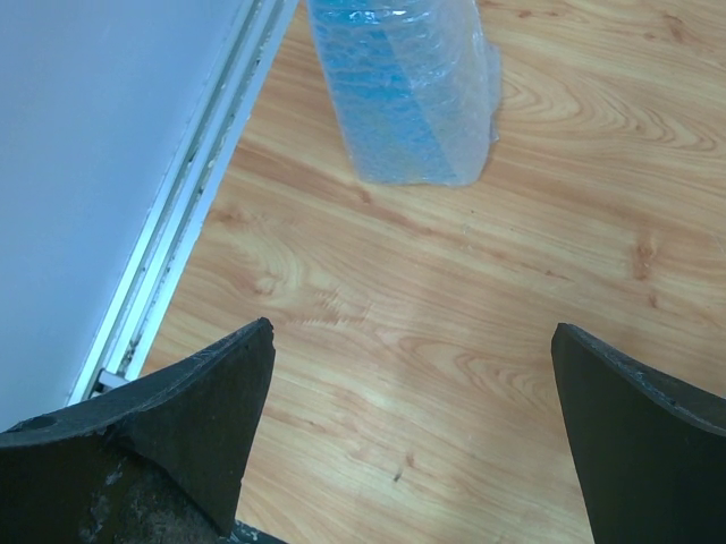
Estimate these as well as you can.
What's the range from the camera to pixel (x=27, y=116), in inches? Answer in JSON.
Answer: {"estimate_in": 12.9}
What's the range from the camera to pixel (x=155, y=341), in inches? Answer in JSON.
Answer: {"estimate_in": 15.6}
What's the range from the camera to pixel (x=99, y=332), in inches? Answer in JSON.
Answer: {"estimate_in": 17.1}
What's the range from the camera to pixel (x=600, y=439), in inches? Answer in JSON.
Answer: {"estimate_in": 4.1}
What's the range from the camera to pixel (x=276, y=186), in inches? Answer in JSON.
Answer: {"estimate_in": 15.4}
